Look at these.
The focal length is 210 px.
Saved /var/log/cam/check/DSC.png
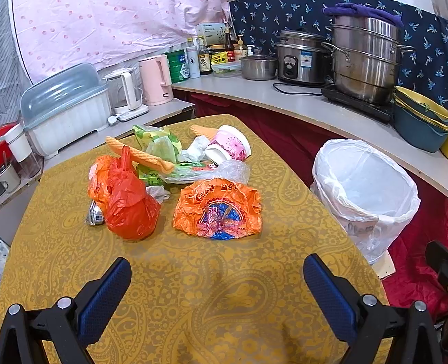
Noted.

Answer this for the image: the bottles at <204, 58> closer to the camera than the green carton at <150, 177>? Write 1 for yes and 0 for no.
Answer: 0
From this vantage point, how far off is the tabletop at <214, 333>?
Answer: About 19.8cm.
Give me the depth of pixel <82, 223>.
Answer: About 34.5cm.
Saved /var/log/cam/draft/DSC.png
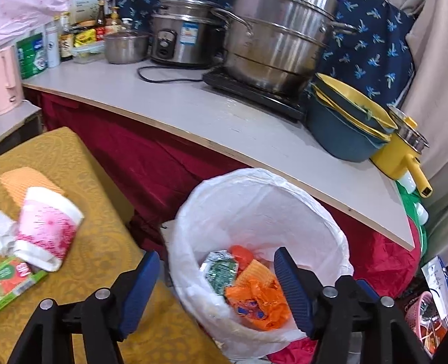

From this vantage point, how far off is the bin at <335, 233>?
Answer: About 29.6cm.
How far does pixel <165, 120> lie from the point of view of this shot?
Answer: About 38.2cm.
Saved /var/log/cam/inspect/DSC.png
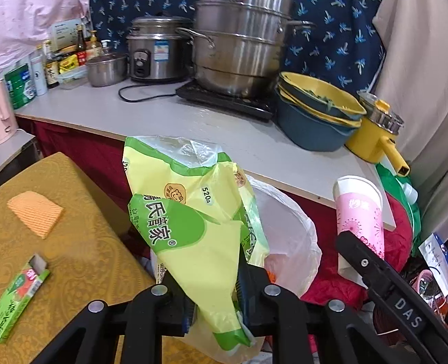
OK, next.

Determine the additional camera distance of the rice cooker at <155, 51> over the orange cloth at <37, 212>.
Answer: About 33.3cm.
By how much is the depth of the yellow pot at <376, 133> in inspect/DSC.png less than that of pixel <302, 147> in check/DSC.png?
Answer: 30.0cm.
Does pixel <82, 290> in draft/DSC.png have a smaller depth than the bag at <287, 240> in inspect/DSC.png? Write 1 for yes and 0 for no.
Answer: 1
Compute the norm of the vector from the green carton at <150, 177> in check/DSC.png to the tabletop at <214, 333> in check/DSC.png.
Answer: About 26.7cm.
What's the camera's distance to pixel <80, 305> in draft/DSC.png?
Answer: About 6.2cm.
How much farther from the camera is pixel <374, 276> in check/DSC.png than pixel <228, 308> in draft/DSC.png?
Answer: 3.6cm.
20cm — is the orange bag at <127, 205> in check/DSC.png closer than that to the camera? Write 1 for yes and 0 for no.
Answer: 0
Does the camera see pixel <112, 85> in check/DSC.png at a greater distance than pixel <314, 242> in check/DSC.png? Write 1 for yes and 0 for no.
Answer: 1
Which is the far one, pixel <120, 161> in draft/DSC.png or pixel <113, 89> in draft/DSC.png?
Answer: Pixel <120, 161> in draft/DSC.png.
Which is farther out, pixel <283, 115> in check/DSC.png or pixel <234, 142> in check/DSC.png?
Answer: Pixel <283, 115> in check/DSC.png.
